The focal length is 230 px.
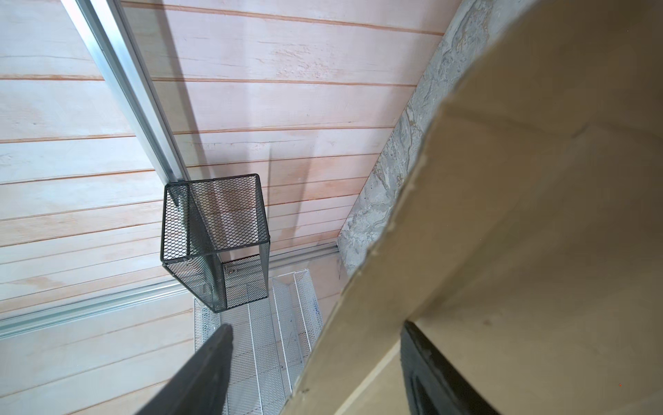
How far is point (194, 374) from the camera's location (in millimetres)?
62

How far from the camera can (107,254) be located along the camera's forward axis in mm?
494

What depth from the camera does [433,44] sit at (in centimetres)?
31.7

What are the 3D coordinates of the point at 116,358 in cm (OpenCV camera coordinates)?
(-49.5, 36.4, 58.0)

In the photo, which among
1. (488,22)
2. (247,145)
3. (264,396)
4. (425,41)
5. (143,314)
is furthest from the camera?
(143,314)

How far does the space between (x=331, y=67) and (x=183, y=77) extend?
183 mm

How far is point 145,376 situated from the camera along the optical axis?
575 millimetres

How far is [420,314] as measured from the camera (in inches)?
3.57

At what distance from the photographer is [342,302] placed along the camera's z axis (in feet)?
0.25

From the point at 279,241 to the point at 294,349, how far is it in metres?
0.28

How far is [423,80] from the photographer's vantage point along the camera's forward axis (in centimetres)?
34.3

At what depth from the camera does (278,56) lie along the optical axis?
28.1cm

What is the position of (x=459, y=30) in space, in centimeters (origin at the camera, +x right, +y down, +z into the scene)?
(17.6, -19.6, 28.1)

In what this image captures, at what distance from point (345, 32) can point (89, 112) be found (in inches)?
12.36

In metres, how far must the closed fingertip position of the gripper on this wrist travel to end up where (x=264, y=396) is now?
0.65

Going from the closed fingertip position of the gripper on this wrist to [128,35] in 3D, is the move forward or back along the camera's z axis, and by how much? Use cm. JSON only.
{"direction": "forward", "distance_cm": 11.3}

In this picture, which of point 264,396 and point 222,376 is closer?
point 222,376

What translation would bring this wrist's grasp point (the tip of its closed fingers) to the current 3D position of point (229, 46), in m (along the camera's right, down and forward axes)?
(-0.095, -0.214, 0.164)

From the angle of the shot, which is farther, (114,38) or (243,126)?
(243,126)

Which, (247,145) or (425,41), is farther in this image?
(247,145)

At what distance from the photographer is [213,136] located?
13.67 inches

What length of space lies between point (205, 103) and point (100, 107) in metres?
0.11

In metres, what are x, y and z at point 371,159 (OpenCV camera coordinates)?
(0.119, -0.087, 0.492)

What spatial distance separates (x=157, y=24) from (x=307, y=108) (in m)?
0.19

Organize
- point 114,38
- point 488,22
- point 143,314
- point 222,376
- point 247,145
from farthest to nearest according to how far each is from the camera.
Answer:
1. point 143,314
2. point 247,145
3. point 488,22
4. point 114,38
5. point 222,376

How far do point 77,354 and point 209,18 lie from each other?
0.79 metres

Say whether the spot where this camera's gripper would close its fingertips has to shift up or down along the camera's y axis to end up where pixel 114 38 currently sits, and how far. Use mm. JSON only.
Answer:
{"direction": "up", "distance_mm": 180}
